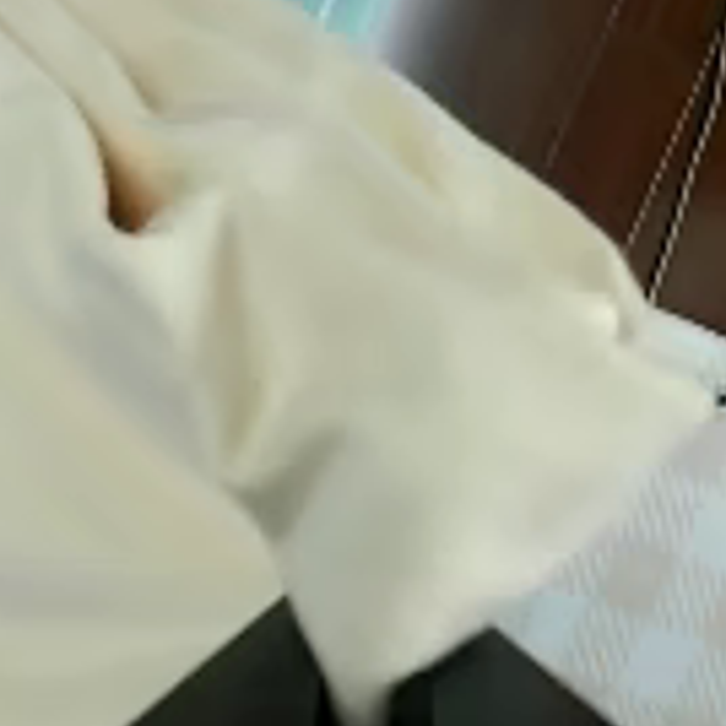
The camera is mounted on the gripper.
Depth comparison of point (257, 636) and point (241, 712): the farther is point (257, 636).
The z-distance from the camera to point (279, 712) is 14 cm.
The depth of point (490, 663) is 15 cm.
Measured point to point, point (279, 712) and point (490, 663) are 3 cm apart.
